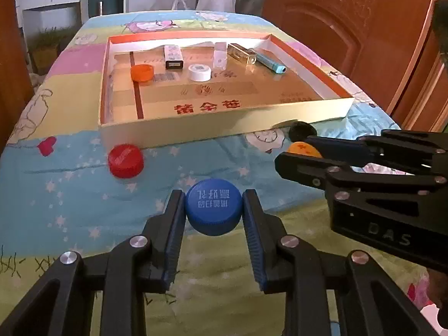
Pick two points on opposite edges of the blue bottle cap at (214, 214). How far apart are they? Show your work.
Real size ≈ 2.9 cm
Edge pixels: (214, 178), (214, 235)
Size in pixels = 235 - 178 = 57 px
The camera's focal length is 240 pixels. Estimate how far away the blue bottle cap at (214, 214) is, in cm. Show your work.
Depth = focal length × real size / size in pixels = 240 × 2.9 / 57 = 12.2 cm
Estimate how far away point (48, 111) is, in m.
0.22
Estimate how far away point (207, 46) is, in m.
0.39
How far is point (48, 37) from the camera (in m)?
1.44
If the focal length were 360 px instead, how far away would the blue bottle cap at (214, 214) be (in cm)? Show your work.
Depth = focal length × real size / size in pixels = 360 × 2.9 / 57 = 18.3 cm
